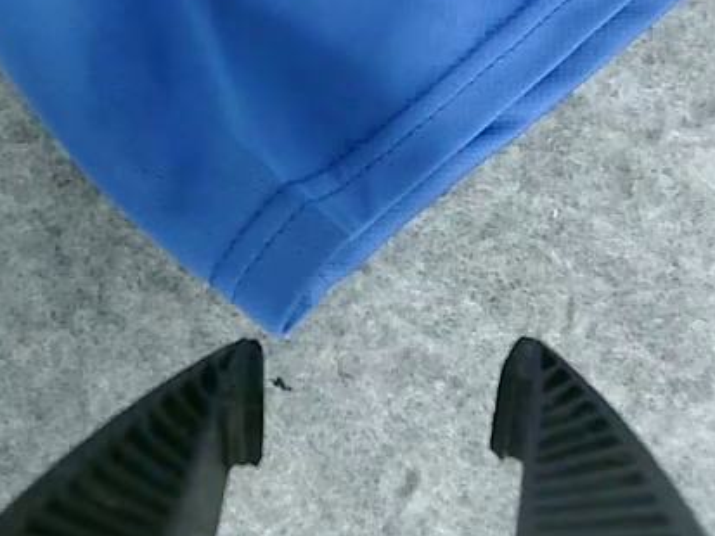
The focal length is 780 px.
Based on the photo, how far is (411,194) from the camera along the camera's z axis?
0.570 feet

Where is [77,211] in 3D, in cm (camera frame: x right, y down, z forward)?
(-6.2, -1.3, 17.3)

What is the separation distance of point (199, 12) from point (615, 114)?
0.10 m

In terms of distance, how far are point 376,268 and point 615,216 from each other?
57 mm

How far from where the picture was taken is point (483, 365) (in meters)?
0.18

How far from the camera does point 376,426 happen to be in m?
0.18

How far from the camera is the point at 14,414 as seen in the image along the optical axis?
0.17m

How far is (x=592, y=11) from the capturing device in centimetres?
17.9

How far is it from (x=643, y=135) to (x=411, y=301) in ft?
0.22

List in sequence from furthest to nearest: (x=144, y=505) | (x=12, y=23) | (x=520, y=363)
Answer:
(x=12, y=23)
(x=520, y=363)
(x=144, y=505)

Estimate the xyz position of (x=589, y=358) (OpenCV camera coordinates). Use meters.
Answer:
(0.053, 0.021, 0.180)

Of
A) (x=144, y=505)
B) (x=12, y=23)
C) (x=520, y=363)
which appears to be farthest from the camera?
(x=12, y=23)

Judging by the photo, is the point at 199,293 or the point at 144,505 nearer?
the point at 144,505

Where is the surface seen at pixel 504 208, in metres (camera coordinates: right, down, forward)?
(0.034, -0.014, 0.180)

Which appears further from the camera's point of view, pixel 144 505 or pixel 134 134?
pixel 134 134

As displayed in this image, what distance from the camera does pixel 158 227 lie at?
0.550 feet

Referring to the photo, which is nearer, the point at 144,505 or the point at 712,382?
the point at 144,505

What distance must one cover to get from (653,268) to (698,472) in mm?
47

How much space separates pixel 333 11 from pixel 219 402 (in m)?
0.10

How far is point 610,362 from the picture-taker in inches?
7.10

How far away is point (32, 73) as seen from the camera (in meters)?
0.17

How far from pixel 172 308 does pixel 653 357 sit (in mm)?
110

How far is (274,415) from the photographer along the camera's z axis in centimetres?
17.5
